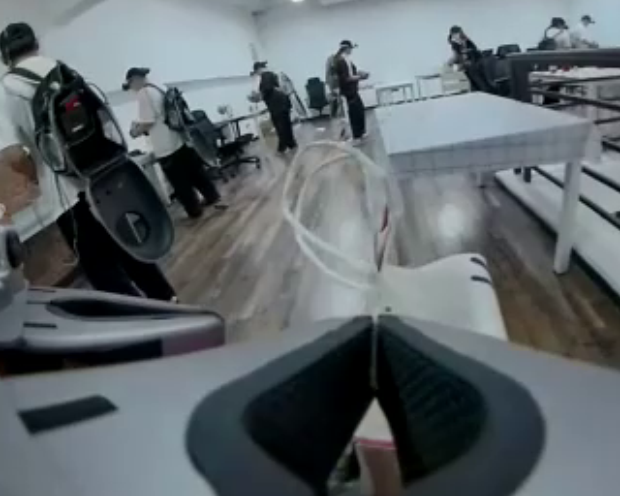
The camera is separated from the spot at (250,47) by 525 cm.
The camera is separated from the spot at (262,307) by 163 cm.
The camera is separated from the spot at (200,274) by 208 cm.
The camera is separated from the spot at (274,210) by 269 cm.
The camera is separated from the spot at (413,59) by 467 cm.
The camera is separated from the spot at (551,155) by 79 cm.
